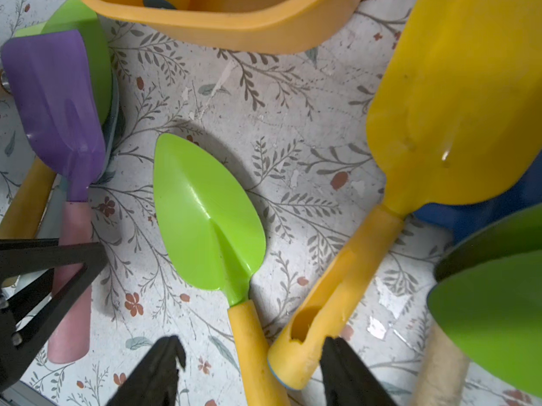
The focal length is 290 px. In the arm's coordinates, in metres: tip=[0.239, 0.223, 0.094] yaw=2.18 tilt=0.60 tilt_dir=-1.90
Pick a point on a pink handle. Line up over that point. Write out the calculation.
Pink handle: pixel (68, 346)
Going straight down, the gripper lands at: (309, 277)
Error right in the image ≈ -0.161 m
Error up in the image ≈ -0.054 m
Image right, in the arm's axes = (cos(yaw), sin(yaw)) = (cos(2.18), sin(2.18)) = (-0.572, 0.820)
Image up, in the arm's axes = (-sin(yaw), cos(yaw)) = (-0.820, -0.572)
Move = error right · image right + error up · image up = -0.161 · (-0.572, 0.820) + (-0.054) · (-0.820, -0.572) = (0.136, -0.101) m
Goal = tip + move = (0.239, 0.223) + (0.136, -0.101) = (0.375, 0.122) m
Length of the move = √(0.136² + (-0.101)²) = 0.169 m
Lined up already (within 0.02 m)? 0.169 ≥ 0.02, so no
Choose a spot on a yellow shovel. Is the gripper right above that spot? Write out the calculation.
Yellow shovel: pixel (504, 46)
Going straight down, the gripper lands at: (309, 277)
Error right in the image ≈ 0.087 m
Error up in the image ≈ 0.105 m
Image right, in the arm's axes = (cos(yaw), sin(yaw)) = (cos(2.18), sin(2.18)) = (-0.572, 0.820)
Image up, in the arm's axes = (-sin(yaw), cos(yaw)) = (-0.820, -0.572)
Move = error right · image right + error up · image up = 0.087 · (-0.572, 0.820) + 0.105 · (-0.820, -0.572) = (-0.136, 0.011) m
Goal = tip + move = (0.239, 0.223) + (-0.136, 0.011) = (0.103, 0.234) m
Length of the move = √((-0.136)² + 0.011²) = 0.136 m
Lined up (within 0.02 m)? 0.136 ≥ 0.02, so no
